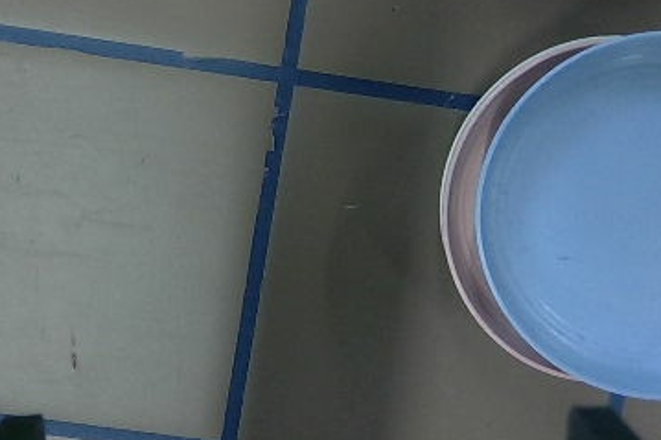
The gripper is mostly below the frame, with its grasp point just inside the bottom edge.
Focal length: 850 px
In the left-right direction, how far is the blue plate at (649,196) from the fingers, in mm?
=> 215 millimetres right
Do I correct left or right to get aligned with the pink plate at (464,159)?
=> Right
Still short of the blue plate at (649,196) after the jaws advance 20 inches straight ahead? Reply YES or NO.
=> NO
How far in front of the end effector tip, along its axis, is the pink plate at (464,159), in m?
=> About 0.347 metres
